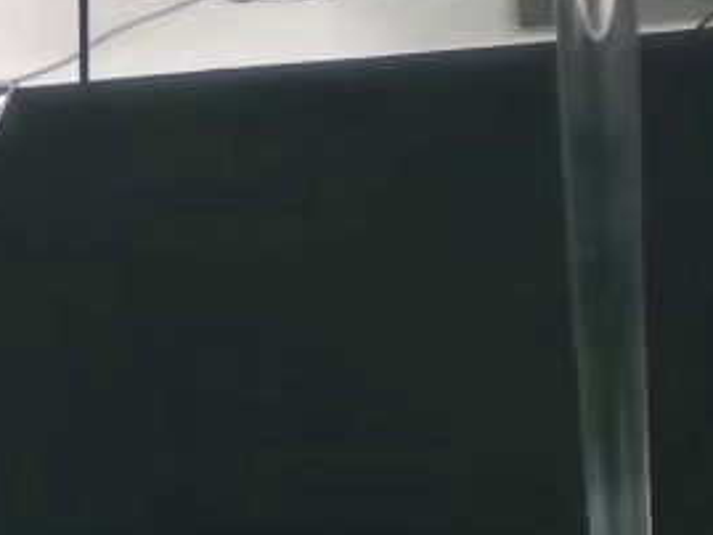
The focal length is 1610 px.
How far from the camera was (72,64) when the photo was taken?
8.106 ft

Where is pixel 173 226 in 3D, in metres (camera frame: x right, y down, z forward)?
(-0.079, -0.018, 0.700)

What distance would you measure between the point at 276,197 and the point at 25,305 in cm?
12.0

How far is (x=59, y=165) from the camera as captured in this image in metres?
0.755

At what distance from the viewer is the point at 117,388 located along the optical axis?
2.014 ft

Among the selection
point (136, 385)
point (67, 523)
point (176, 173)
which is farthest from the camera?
point (176, 173)

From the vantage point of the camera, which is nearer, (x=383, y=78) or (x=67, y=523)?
(x=67, y=523)

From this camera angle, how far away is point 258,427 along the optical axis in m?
0.586

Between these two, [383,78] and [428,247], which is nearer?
[428,247]

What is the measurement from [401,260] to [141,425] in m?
0.132

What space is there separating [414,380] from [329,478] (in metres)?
0.058

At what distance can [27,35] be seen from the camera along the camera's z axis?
8.410 ft

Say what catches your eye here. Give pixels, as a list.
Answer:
- rod (603, 329)

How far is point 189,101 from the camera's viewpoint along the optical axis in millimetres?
787

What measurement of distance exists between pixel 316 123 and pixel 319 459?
0.757 feet

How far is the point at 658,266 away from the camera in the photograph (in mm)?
633

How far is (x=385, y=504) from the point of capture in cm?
54.7

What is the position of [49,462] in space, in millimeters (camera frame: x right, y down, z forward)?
(-112, 71, 585)
